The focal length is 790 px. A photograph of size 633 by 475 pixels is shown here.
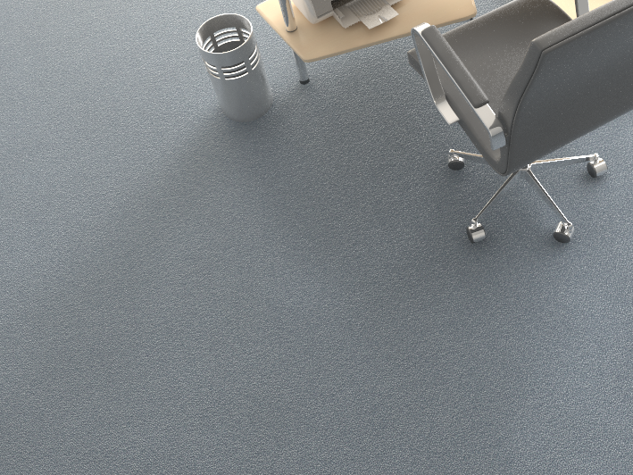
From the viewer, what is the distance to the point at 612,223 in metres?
2.57

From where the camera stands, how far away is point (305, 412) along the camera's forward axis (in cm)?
240

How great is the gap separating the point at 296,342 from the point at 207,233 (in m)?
0.55

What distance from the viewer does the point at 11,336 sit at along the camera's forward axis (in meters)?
2.72

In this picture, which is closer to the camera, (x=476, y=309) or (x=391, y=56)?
(x=476, y=309)

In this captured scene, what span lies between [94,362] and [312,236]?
32.3 inches

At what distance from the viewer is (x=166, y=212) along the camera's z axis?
2.90 m

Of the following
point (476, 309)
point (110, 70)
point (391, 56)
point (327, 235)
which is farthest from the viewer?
point (110, 70)

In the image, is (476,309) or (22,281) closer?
(476,309)

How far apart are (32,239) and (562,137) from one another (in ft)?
6.25

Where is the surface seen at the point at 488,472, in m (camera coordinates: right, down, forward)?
(0.48, 0.65, 2.22)

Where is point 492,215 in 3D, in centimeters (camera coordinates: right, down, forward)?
(60, -7, 267)

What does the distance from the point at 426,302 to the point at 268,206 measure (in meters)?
0.69

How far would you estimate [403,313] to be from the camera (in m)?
2.52

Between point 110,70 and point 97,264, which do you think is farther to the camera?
point 110,70

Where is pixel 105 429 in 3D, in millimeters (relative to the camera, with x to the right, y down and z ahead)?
(-641, 583, 2484)

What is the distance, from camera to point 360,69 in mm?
3139

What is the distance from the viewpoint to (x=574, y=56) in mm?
1732

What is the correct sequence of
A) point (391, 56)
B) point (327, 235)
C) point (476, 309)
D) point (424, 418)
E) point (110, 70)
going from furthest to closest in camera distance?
1. point (110, 70)
2. point (391, 56)
3. point (327, 235)
4. point (476, 309)
5. point (424, 418)

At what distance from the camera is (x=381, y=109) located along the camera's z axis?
300 cm

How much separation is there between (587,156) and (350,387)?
111 cm

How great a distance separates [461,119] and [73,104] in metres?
1.76

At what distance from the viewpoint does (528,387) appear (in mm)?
2327
